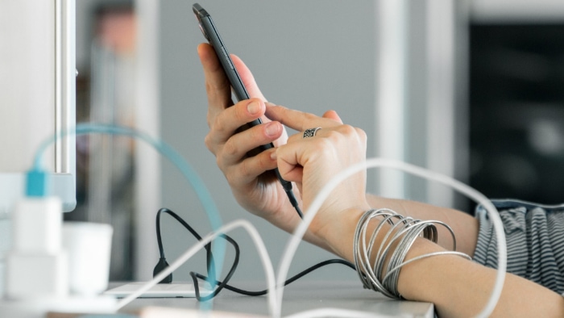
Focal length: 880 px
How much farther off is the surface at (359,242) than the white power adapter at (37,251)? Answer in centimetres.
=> 47.6 cm
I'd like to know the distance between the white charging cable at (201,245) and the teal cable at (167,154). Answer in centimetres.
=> 18.4 cm
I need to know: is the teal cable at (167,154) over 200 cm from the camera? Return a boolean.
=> false
